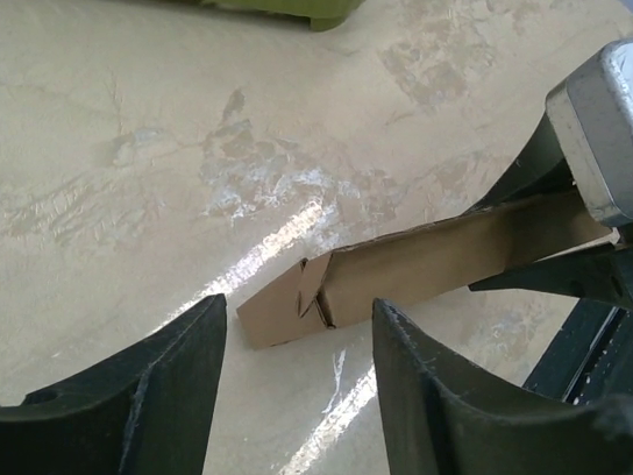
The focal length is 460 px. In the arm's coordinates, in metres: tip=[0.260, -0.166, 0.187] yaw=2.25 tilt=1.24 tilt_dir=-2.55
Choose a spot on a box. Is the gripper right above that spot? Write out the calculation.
Box: pixel (324, 292)
Going straight down, the gripper lands at: (242, 364)
Gap right in the picture ≈ 0.020 m
Gap up in the picture ≈ 0.016 m
Picture right, in the arm's axes = (cos(yaw), sin(yaw)) = (cos(2.25), sin(2.25)) = (-0.628, 0.778)
Picture up, in the arm's axes = (-sin(yaw), cos(yaw)) = (-0.778, -0.628)
Move = gap right × picture right + gap up × picture up = 0.020 × (-0.628, 0.778) + 0.016 × (-0.778, -0.628) = (-0.025, 0.006) m
Target = tip + move = (0.260, -0.166) + (-0.025, 0.006) = (0.235, -0.160) m
Length of the move = √((-0.025)² + 0.006²) = 0.026 m
Lined up (within 0.02 m)? 0.026 ≥ 0.02, so no
